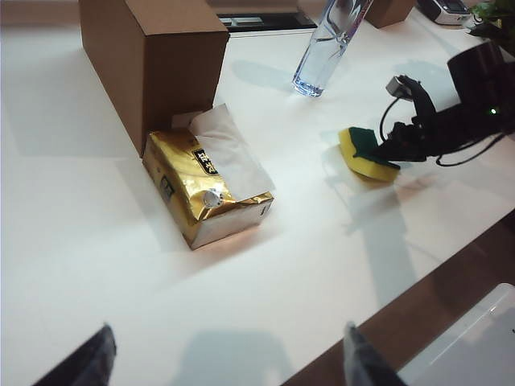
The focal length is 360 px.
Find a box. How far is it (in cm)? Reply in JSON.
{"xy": [156, 51], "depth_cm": 35.4}
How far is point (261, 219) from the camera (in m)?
0.455
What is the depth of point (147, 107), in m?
0.404
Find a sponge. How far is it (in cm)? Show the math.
Pixel: (358, 141)
Edges: (346, 129), (384, 181)
Size in pixels = sqrt((384 - 346)^2 + (181 - 129)^2) = 64 px
True size ≈ 10.3 cm
Depth = focal length * true size / size in pixels = 360 * 10.3 / 64 = 57.9 cm
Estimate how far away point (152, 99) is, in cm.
39.8
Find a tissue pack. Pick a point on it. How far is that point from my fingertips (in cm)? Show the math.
Where the fingertips would meet: at (228, 340), depth ≈ 9.5 cm
Tissue pack: at (204, 209), depth ≈ 38.2 cm
Ahead = object depth - fingertip depth = 38.2 - 9.5 = 28.7 cm
Right of the fingertips ≈ -5.3 cm
Down from the fingertips ≈ -2.2 cm
Distance = sqrt(ahead^2 + right^2 + down^2) = sqrt(28.7^2 + (-5.3)^2 + (-2.2)^2) = 29.3 cm
